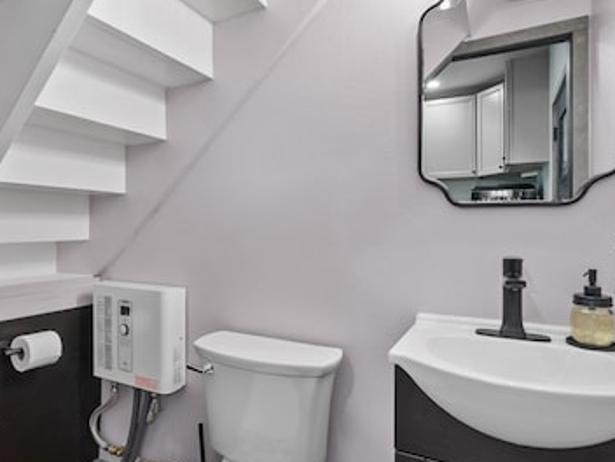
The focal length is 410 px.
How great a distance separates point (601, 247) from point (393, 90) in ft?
2.36

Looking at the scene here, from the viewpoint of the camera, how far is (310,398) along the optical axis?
1241 millimetres

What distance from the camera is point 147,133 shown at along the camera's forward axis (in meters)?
1.60

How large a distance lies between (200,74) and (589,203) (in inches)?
52.0

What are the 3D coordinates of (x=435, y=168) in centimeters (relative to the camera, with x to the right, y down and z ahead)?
(38, -18, 122)

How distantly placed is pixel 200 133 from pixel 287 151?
403 millimetres

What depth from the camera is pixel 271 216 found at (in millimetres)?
1483

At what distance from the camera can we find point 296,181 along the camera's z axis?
1.44 meters

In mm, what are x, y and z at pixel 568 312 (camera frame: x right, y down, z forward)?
(685, 215, 1086)

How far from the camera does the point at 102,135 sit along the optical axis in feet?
5.37

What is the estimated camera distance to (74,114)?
134 cm

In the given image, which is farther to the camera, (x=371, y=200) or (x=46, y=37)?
(x=371, y=200)

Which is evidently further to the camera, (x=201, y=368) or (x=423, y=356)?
(x=201, y=368)

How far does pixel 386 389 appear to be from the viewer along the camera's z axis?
129cm

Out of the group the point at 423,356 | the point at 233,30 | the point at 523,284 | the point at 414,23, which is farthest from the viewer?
the point at 233,30

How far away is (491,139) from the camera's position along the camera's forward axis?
46.3 inches

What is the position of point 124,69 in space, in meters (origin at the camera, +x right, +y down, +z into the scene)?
(-0.68, -0.59, 1.52)

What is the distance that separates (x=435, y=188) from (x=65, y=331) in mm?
1589

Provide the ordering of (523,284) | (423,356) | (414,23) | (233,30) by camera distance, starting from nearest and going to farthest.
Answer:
(423,356), (523,284), (414,23), (233,30)

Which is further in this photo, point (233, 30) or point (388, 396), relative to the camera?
point (233, 30)

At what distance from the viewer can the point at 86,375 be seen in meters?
1.80

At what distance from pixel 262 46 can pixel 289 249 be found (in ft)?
2.42

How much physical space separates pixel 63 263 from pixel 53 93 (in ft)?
3.07
